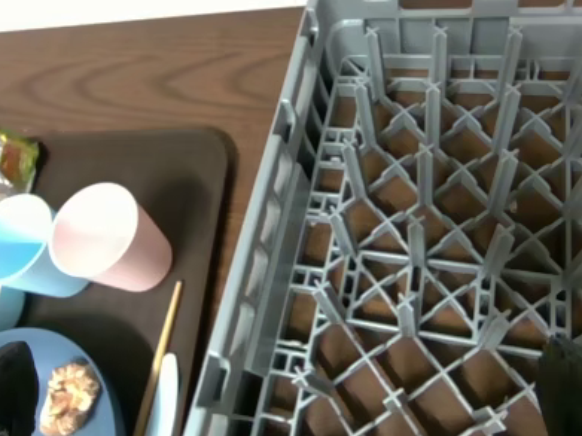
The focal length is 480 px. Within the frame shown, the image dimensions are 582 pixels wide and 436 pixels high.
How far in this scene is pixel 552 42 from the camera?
1.291 feet

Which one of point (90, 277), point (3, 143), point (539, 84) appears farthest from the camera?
point (3, 143)

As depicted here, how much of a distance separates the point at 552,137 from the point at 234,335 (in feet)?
0.959

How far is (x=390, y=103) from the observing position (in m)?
0.433

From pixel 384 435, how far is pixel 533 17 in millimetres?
342

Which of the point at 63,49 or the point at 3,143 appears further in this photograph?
the point at 63,49

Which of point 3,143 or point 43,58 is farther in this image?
point 43,58

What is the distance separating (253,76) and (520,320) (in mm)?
348

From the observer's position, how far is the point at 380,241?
39.4 centimetres

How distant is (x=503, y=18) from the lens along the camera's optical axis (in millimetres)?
391

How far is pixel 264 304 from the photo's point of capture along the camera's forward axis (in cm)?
34.6

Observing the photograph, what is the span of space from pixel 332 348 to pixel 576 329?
172 mm

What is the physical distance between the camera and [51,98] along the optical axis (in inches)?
22.82

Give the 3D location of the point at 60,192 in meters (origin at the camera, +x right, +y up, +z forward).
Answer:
(-0.244, 0.027, 0.508)

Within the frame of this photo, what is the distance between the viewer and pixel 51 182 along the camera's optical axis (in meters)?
0.518

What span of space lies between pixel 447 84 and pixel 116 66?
15.14 inches

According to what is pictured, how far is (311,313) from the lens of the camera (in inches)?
15.35

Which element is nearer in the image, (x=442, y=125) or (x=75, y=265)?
(x=75, y=265)

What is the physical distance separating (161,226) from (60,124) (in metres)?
0.212

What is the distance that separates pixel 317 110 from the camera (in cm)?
43.4

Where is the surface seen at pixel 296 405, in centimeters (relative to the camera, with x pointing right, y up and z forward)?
(0.4, -13.4, 34.9)

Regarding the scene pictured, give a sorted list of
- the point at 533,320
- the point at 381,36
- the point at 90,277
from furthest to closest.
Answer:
the point at 381,36 → the point at 90,277 → the point at 533,320

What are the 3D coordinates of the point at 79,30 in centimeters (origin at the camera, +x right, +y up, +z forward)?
(-27.7, 24.6, 62.4)
